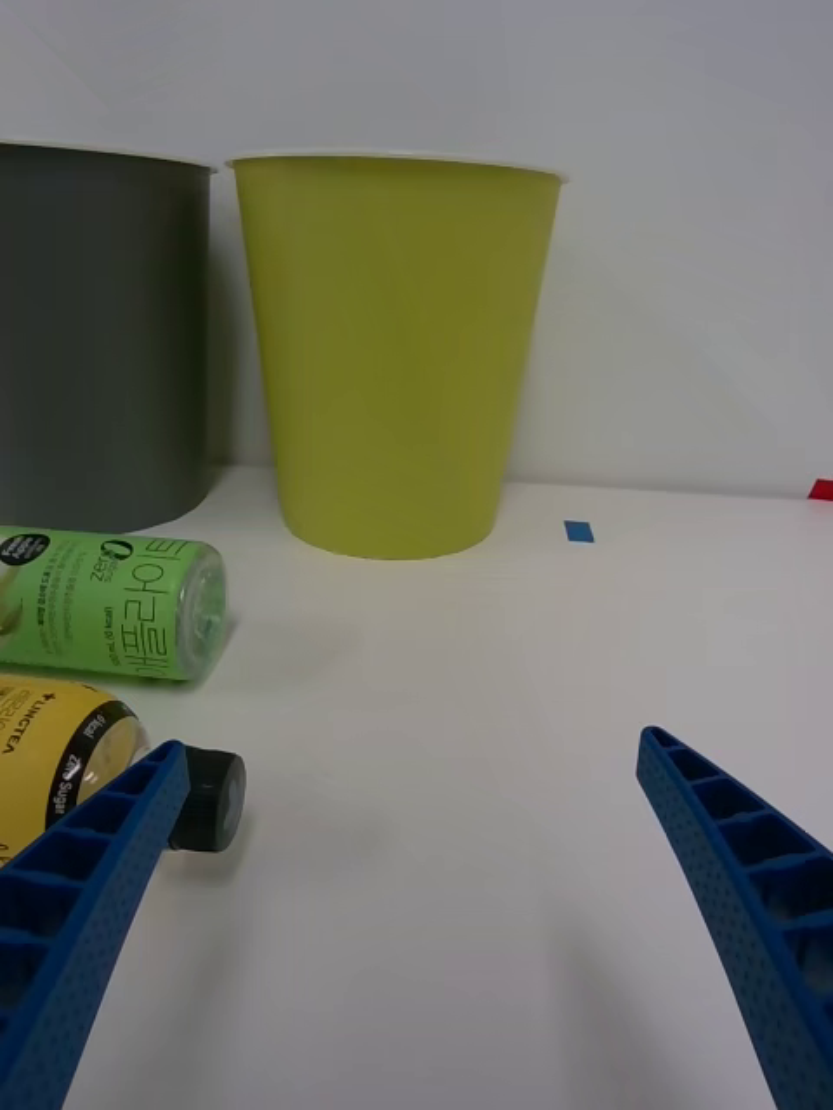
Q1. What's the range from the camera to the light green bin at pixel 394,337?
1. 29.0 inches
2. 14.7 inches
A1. 2

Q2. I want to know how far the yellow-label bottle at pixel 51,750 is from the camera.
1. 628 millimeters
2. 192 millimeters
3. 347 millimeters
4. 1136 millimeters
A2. 2

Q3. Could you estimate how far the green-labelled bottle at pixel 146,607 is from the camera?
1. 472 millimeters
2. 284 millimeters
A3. 2

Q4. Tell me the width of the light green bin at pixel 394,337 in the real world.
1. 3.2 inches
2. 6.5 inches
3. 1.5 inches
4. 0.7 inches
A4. 2

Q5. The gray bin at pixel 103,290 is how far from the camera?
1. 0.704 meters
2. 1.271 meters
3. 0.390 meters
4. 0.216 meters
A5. 3

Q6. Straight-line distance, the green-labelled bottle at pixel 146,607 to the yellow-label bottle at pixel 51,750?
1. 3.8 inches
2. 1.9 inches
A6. 1

